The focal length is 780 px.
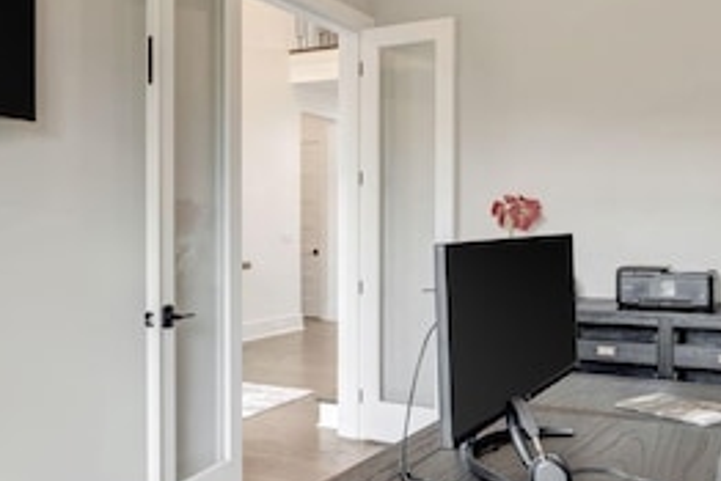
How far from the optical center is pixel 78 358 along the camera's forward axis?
2.80 m

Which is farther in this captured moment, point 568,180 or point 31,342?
point 568,180

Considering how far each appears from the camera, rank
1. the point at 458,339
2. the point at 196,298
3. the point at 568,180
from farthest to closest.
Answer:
the point at 568,180 → the point at 196,298 → the point at 458,339

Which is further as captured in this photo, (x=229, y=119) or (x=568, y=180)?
(x=568, y=180)

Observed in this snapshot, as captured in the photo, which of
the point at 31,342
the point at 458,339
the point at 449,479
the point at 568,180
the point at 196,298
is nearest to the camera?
the point at 458,339

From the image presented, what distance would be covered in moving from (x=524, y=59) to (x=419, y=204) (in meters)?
1.00

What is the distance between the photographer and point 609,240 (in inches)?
155

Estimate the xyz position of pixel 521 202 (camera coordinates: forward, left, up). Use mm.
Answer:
(4063, -862, 205)

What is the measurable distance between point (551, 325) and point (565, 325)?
0.10 meters

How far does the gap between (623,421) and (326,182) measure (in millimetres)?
7929

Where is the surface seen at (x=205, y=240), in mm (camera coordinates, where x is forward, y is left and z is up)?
(3314, 636, 2)

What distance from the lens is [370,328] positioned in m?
4.48

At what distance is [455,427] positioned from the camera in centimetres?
126

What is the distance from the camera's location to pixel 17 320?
2.58 meters

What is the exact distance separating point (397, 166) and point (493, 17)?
100 centimetres

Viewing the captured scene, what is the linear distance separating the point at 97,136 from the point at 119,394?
950 millimetres

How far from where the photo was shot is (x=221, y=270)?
338cm

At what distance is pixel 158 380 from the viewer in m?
2.81

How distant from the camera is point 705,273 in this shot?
11.2ft

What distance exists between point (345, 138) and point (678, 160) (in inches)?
72.0

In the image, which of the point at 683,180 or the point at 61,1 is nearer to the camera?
the point at 61,1

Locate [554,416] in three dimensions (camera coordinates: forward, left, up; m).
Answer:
(1.94, -0.49, -0.44)

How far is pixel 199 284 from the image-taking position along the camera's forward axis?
3284mm
